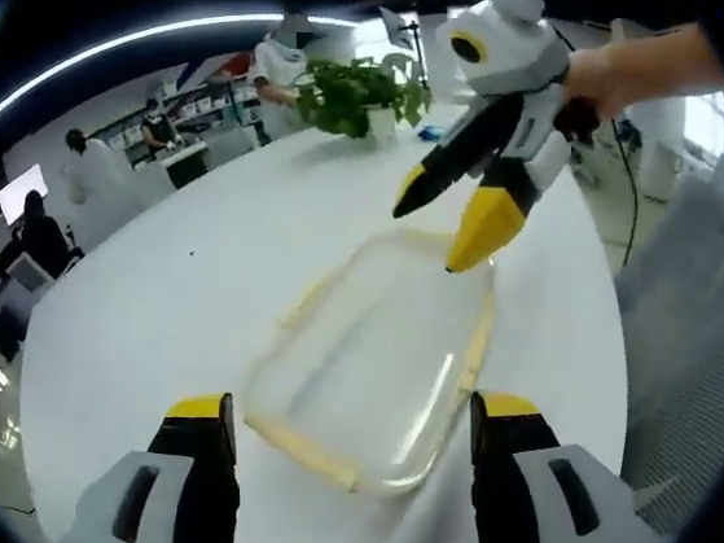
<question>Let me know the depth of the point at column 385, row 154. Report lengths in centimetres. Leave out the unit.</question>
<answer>66.3</answer>
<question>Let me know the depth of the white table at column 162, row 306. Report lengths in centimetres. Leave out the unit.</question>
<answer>29.9</answer>
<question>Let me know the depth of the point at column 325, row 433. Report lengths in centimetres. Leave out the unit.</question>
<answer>15.8</answer>
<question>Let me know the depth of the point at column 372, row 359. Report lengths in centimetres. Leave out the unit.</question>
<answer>20.4</answer>
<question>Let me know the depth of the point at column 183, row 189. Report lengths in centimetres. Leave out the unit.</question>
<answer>82.0</answer>
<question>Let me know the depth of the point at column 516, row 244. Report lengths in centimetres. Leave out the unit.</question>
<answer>30.4</answer>
